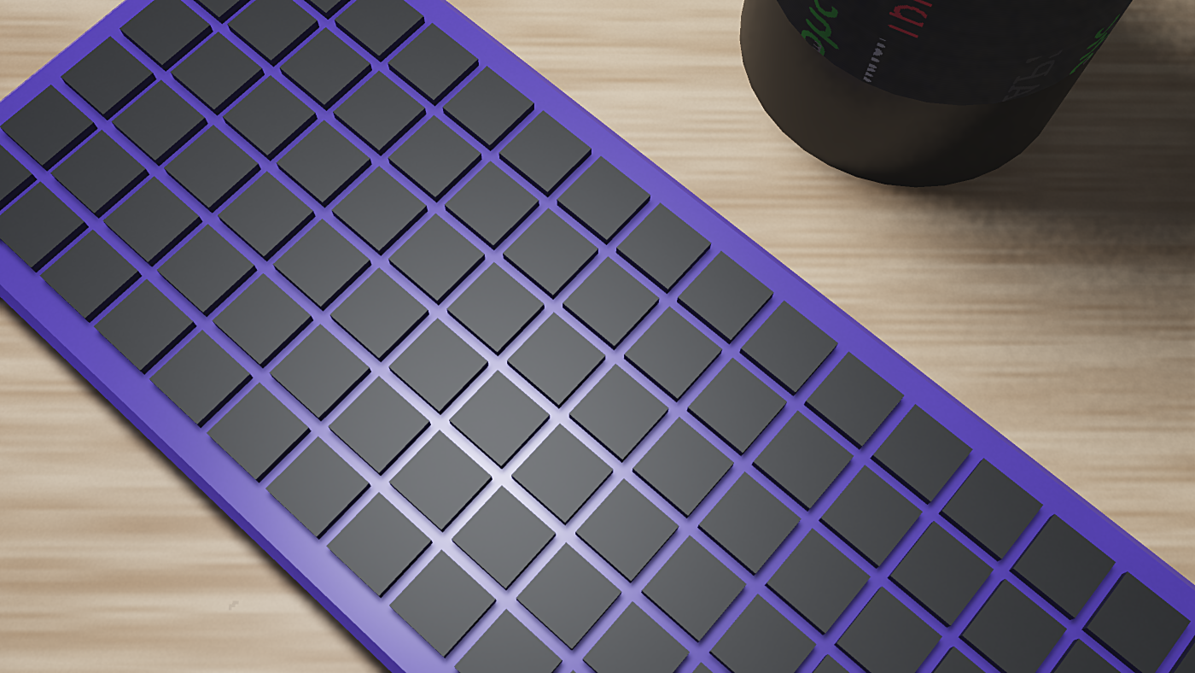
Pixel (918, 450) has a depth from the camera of 27.9 centimetres.
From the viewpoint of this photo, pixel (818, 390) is 28.3 centimetres away.
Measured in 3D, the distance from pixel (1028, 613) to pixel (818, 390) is 6.5 centimetres.
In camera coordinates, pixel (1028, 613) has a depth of 26.6 centimetres.
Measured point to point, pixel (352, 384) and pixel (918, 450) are 12.8 centimetres apart.
